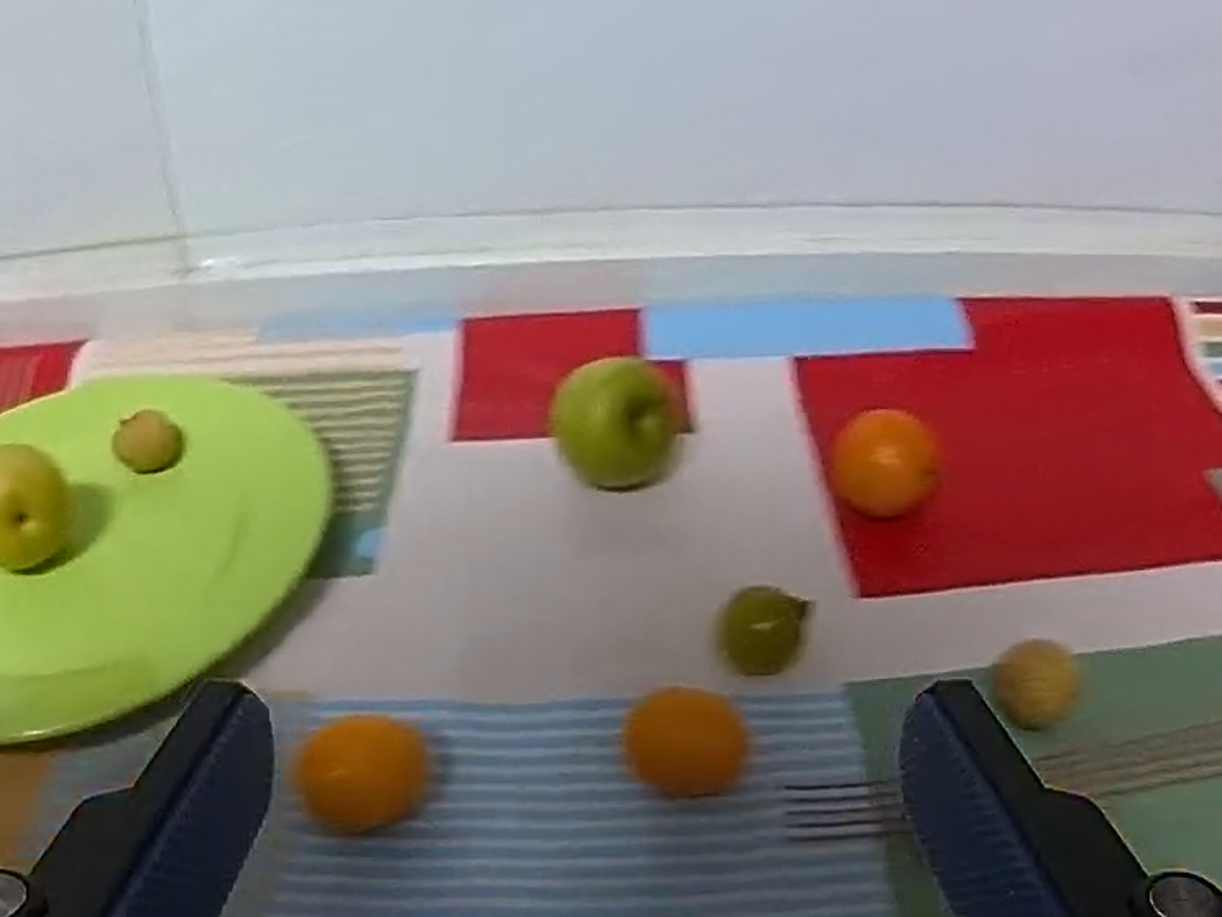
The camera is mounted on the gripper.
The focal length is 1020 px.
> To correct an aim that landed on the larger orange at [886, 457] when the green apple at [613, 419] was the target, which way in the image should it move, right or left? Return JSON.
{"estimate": "left"}
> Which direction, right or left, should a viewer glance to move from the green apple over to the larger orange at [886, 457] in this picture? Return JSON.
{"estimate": "right"}
